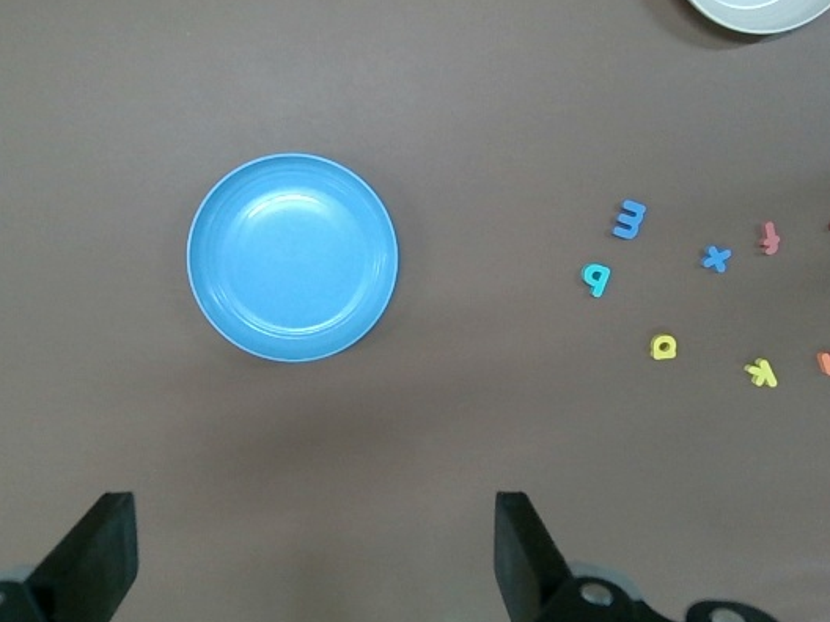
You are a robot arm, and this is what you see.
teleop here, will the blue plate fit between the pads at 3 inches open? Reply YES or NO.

NO

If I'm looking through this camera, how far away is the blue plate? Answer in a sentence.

From the viewpoint of this photo, the blue plate is 23 inches away.

